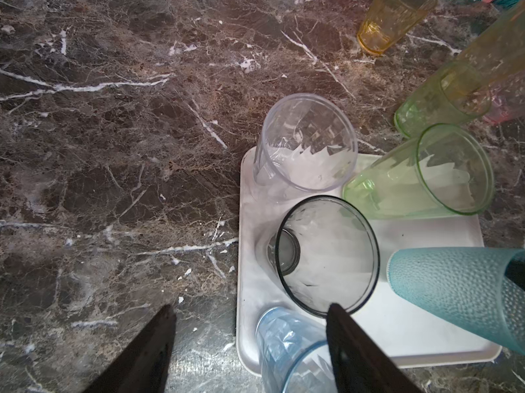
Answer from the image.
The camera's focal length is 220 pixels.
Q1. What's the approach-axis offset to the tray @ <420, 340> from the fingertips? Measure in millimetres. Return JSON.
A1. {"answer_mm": 122}

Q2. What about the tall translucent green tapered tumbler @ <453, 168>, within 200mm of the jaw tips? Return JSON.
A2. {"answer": false}

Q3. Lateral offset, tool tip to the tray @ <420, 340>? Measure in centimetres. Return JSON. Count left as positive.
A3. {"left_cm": -23.6}

